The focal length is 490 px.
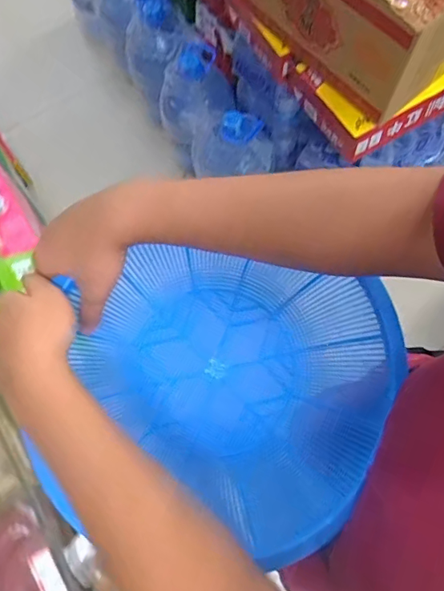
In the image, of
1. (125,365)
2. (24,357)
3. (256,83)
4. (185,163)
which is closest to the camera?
(24,357)

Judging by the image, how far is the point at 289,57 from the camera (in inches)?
45.05

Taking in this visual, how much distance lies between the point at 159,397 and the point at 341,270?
0.267 meters

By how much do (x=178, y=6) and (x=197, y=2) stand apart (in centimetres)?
7.9

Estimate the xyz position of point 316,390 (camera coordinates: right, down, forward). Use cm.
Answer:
(10.9, 10.9, 55.4)

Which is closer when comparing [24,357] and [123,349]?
[24,357]

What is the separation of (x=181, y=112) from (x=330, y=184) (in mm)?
1275

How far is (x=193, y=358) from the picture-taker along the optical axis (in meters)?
0.566

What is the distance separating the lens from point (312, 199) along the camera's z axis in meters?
0.380

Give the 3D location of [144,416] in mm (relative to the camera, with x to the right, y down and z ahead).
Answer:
(-85, 136, 549)

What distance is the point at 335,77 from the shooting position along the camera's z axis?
109.2cm

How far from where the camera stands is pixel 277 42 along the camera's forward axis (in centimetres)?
114.8

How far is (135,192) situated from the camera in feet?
1.259

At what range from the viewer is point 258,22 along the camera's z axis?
1.172 m

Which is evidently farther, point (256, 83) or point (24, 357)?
point (256, 83)

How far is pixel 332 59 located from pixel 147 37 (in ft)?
2.706

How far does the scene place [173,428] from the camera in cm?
55.1

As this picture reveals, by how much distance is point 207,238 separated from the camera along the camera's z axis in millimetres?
397

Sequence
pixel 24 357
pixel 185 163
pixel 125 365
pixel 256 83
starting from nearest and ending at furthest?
pixel 24 357 < pixel 125 365 < pixel 256 83 < pixel 185 163

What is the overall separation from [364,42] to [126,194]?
2.563 ft

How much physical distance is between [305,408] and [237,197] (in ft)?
0.914

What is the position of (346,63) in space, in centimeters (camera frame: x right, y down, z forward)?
(25.9, -47.6, 100.1)
